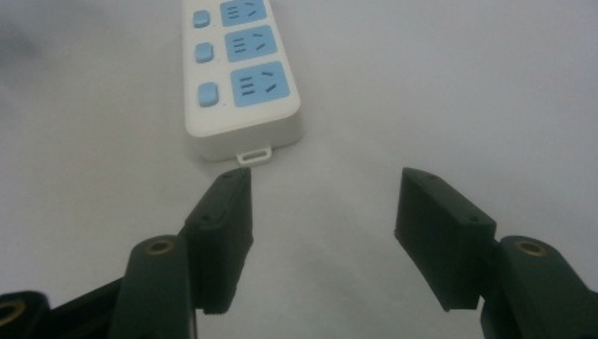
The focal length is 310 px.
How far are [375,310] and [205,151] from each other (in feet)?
0.429

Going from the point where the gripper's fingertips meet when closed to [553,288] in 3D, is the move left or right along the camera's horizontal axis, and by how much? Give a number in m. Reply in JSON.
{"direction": "right", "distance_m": 0.038}

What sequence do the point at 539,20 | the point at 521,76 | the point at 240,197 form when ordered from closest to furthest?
the point at 240,197
the point at 521,76
the point at 539,20

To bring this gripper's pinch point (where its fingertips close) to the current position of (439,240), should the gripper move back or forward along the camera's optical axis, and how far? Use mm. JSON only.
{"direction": "back", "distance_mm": 35}

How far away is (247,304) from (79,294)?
9.3cm

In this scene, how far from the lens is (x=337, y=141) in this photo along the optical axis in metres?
0.203

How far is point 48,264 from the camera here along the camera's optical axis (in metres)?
0.175

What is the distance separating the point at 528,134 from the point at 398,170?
88 millimetres

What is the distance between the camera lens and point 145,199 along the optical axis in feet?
0.630

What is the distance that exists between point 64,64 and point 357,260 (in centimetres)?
29.8

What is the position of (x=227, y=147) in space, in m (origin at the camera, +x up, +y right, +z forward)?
(0.013, -0.043, 0.188)

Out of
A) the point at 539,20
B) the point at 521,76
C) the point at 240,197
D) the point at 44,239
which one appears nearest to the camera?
the point at 240,197

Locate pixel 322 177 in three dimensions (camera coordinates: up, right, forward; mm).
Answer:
(-5, 15, 190)

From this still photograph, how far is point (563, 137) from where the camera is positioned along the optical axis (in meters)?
0.191

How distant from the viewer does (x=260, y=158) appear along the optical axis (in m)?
0.194

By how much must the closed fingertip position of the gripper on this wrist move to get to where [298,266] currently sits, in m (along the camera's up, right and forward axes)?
(-0.045, -0.009, 0.051)

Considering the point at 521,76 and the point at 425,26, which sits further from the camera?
the point at 425,26

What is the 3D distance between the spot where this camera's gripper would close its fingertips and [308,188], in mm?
75

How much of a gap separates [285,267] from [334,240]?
0.100ft

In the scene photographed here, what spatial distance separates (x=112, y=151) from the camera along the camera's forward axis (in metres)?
0.214

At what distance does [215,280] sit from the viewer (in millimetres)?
72

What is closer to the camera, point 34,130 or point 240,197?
point 240,197

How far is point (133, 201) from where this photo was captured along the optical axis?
0.192 m

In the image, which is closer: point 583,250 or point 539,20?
point 583,250

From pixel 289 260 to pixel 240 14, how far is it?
0.187 meters

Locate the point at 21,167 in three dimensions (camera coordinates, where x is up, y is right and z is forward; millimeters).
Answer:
(1, -194, 213)

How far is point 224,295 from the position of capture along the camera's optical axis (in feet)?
0.241
